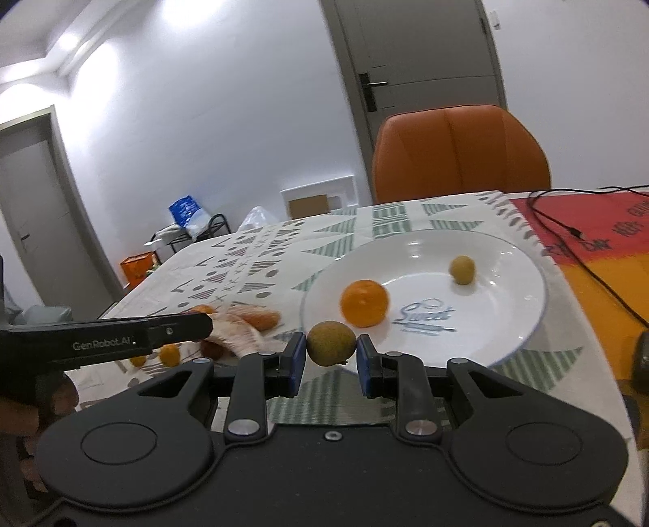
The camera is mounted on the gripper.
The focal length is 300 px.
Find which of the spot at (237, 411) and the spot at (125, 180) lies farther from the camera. The spot at (125, 180)
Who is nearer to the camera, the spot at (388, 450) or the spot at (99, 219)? The spot at (388, 450)
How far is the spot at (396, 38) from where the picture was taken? 1.27 m
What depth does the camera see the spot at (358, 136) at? 1.61 m
